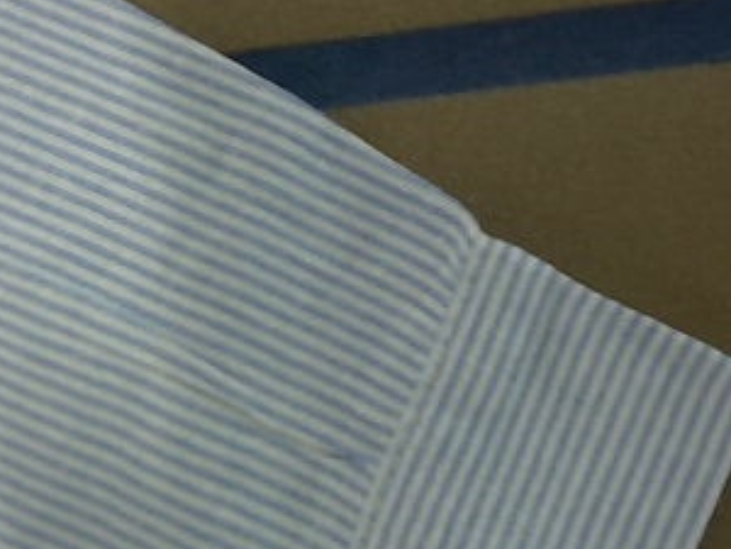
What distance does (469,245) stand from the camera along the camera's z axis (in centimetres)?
15.9

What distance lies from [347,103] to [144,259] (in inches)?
1.46

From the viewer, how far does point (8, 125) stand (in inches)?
6.55

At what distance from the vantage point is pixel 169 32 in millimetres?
165

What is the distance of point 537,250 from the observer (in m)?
0.16

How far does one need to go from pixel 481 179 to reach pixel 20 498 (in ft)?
0.26

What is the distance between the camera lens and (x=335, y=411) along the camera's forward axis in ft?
0.53

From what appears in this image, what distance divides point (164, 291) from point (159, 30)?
0.04 m

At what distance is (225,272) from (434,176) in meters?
0.03

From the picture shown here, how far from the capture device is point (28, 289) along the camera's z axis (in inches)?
6.51

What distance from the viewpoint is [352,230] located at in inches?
6.33

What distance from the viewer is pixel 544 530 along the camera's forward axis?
0.16 m

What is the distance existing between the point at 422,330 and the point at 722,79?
55 mm

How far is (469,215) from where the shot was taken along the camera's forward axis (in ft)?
0.53

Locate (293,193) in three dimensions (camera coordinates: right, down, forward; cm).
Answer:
(-1.0, -1.2, 16.1)

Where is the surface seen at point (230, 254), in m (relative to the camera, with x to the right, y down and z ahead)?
(-0.019, -0.003, 0.162)

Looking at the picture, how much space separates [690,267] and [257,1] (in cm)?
7.3

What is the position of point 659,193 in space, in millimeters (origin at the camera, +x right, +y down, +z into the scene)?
(41, -11, 158)
